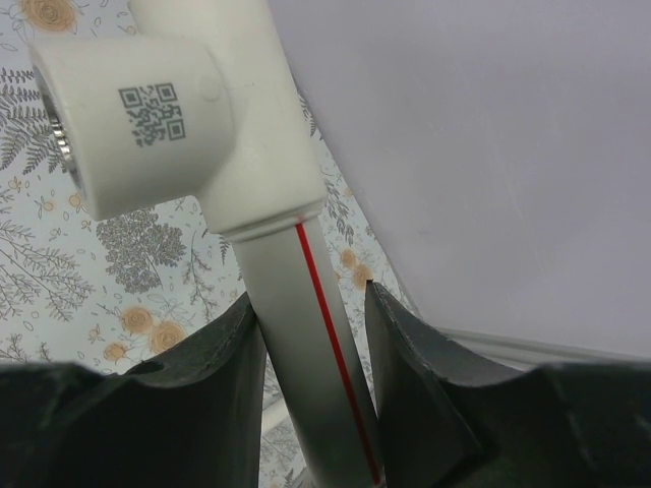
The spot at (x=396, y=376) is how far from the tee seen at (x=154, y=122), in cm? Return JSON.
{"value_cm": 7.3}

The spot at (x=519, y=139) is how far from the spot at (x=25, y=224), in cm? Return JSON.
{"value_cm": 50.9}

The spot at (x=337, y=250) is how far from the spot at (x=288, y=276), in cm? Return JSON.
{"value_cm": 50.4}

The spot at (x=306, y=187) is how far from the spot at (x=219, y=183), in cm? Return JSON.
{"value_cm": 2.1}

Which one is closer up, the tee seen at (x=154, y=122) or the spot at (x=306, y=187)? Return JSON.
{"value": "tee seen at (x=154, y=122)"}

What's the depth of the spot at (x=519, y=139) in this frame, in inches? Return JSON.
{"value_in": 16.6}

